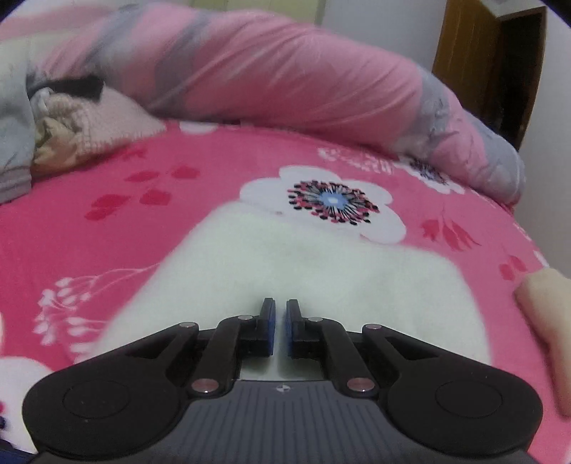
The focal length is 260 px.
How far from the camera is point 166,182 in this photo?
1.196 ft

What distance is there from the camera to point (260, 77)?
1.700 ft

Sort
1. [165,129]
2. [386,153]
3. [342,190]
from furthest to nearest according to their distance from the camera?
1. [386,153]
2. [165,129]
3. [342,190]

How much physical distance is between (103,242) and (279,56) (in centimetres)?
51.9

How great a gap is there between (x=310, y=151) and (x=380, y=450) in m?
0.567

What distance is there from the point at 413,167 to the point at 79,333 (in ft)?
2.522

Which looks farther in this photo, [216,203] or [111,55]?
[111,55]

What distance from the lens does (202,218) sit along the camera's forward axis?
0.305 meters

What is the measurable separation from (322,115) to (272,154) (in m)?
0.189

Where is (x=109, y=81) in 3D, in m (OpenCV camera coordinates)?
(-0.458, -0.431, 0.488)

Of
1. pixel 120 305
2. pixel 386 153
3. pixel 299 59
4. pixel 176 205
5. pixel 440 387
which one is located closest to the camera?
pixel 440 387

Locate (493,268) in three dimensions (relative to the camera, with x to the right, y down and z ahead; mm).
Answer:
(344, 37, 339)

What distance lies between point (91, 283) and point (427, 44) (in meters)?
2.632

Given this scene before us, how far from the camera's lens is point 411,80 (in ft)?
1.700

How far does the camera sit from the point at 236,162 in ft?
1.480

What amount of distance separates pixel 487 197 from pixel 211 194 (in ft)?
2.642

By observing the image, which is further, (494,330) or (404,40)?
(404,40)

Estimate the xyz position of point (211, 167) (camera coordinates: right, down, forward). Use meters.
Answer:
(-0.121, -0.130, 0.423)

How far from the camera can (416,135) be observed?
1.975ft

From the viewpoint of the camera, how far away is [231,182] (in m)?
0.391

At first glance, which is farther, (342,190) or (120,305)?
(342,190)

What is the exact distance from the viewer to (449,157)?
62.7 cm

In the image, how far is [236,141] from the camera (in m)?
0.534
